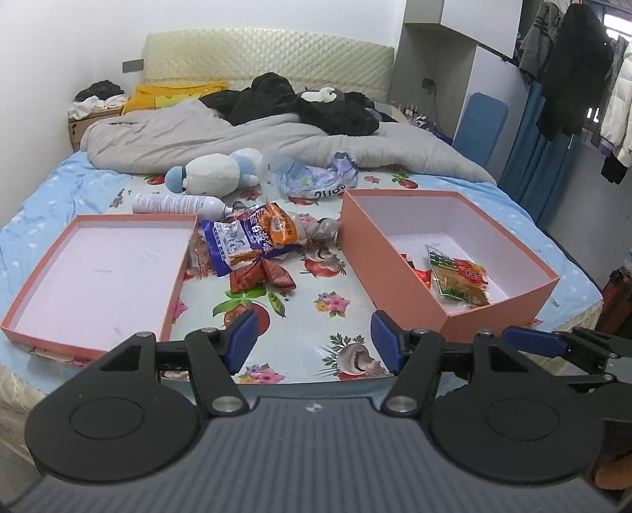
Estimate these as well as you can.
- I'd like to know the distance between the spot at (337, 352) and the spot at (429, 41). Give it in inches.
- About 97.4 in.
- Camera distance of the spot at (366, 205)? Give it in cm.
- I'd estimate 60.8 cm.
